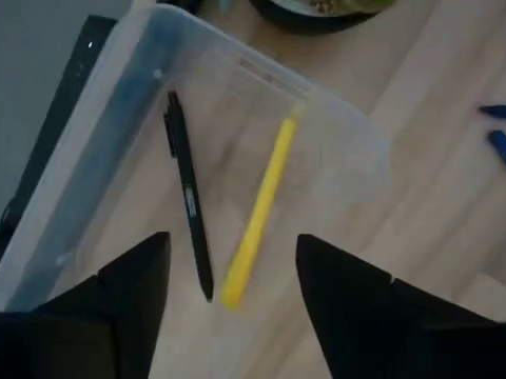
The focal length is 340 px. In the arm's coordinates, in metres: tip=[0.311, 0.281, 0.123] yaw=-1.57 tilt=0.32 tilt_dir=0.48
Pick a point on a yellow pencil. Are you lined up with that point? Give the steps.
Yellow pencil: at (259, 211)
Going straight down, the gripper lands at: (252, 210)
Error right in the picture ~ 0.005 m
Error up in the picture ~ 0.000 m
Picture right, in the arm's axes = (cos(yaw), sin(yaw)) = (cos(-1.57), sin(-1.57)) = (0.001, -1.000)
Picture up, in the arm's axes = (-sin(yaw), cos(yaw)) = (1.000, 0.001)
Move = error right * picture right + error up * picture up = 0.005 * (0.001, -1.000) + 0.000 * (1.000, 0.001) = (0.000, -0.005) m
Target = tip + move = (0.311, 0.281) + (0.000, -0.005) = (0.311, 0.276) m
Distance to move = sqrt(0.000**2 + (-0.005)**2) = 0.005 m
Lined up (within 0.02 m)? 0.005 < 0.02, so yes
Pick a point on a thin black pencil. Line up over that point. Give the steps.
Thin black pencil: at (189, 211)
Going straight down, the gripper lands at: (252, 210)
Error right in the picture ~ -0.043 m
Error up in the picture ~ -0.001 m
Picture right, in the arm's axes = (cos(yaw), sin(yaw)) = (cos(-1.57), sin(-1.57)) = (0.001, -1.000)
Picture up, in the arm's axes = (-sin(yaw), cos(yaw)) = (1.000, 0.001)
Move = error right * picture right + error up * picture up = -0.043 * (0.001, -1.000) + (-0.001) * (1.000, 0.001) = (-0.001, 0.043) m
Target = tip + move = (0.311, 0.281) + (-0.001, 0.043) = (0.310, 0.324) m
Distance to move = sqrt((-0.001)**2 + 0.043**2) = 0.043 m
Lined up to begin with (within 0.02 m)? 0.043 >= 0.02, so no
